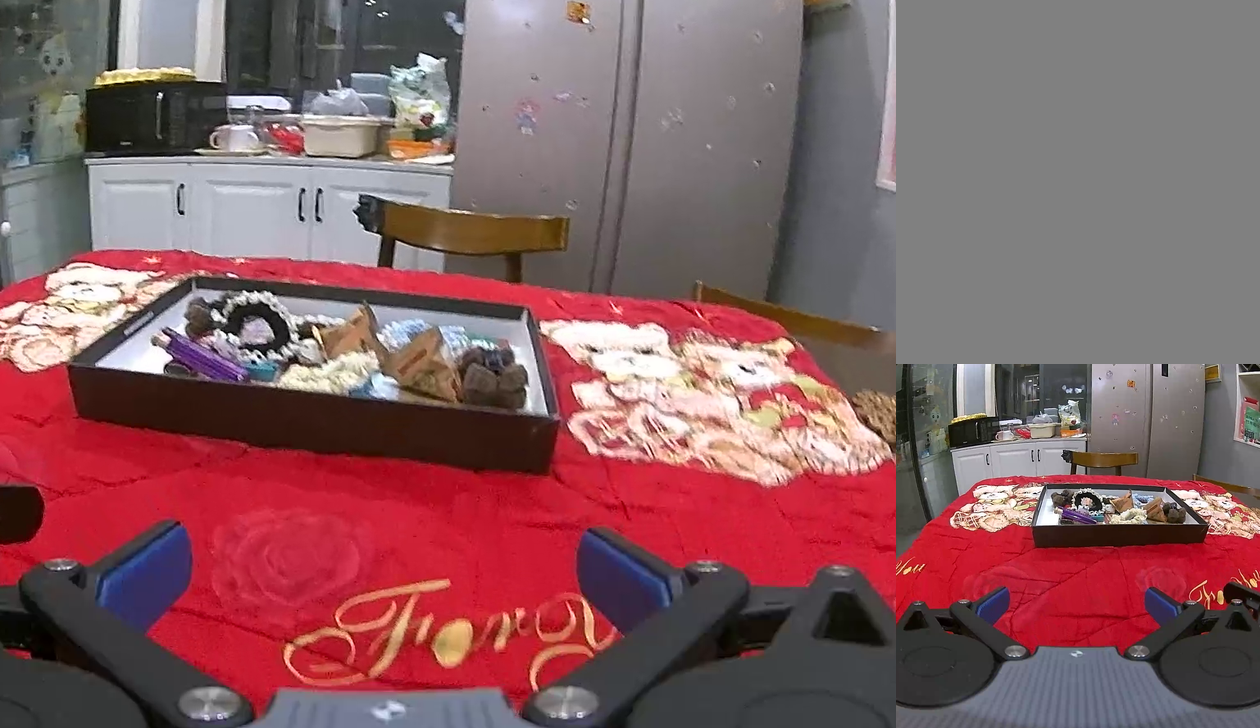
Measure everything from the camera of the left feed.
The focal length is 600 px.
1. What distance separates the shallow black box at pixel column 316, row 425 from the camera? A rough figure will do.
36 cm.
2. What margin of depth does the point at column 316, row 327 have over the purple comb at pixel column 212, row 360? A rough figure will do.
9 cm.
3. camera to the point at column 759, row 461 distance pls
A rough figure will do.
40 cm.
